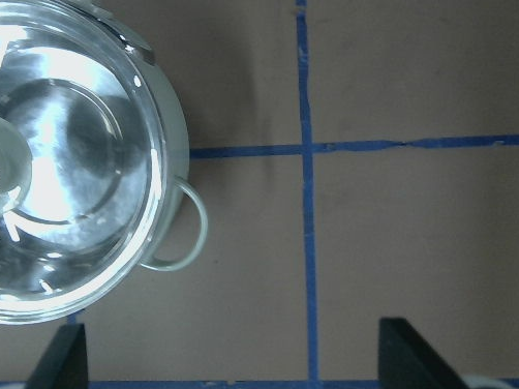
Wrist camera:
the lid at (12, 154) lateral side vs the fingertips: Left
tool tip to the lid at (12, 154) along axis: 15.5 centimetres
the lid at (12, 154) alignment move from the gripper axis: Left by 12.9 centimetres, up by 4.6 centimetres
